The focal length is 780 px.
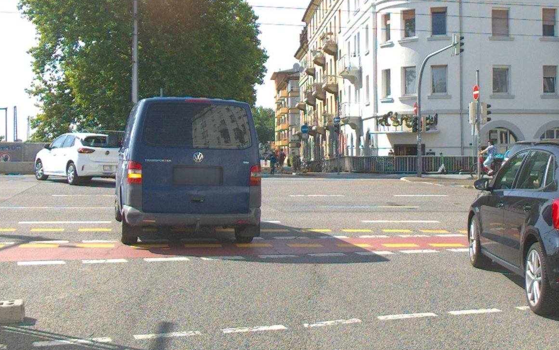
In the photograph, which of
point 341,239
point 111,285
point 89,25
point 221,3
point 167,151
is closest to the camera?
point 111,285

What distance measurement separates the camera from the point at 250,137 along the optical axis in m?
10.1

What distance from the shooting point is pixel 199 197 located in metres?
9.82

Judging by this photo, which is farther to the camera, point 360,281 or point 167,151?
point 167,151

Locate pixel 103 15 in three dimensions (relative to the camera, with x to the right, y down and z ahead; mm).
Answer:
(-9662, -8348, 42551)

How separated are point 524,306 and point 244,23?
51.2m

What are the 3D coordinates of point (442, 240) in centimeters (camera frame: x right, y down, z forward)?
(246, 94, 1172)

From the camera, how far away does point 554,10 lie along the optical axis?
158ft

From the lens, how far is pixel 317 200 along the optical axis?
1901 cm

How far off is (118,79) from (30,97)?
7570 millimetres

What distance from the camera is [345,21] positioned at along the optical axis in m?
64.3

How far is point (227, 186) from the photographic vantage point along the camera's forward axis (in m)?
9.94

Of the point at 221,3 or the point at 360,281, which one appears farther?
the point at 221,3

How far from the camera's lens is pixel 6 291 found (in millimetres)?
7266

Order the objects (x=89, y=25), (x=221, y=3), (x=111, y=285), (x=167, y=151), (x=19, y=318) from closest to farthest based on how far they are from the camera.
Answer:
(x=19, y=318) → (x=111, y=285) → (x=167, y=151) → (x=89, y=25) → (x=221, y=3)

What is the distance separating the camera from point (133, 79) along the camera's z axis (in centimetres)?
4419

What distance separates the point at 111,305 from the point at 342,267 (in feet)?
10.2

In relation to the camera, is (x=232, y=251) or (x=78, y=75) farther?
(x=78, y=75)

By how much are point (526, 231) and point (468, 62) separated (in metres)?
42.5

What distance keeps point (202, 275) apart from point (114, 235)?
3723mm

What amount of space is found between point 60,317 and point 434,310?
10.5ft

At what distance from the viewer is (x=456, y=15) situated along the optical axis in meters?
47.2

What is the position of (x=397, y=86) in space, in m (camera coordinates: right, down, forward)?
(7.51, -5.35, 48.88)
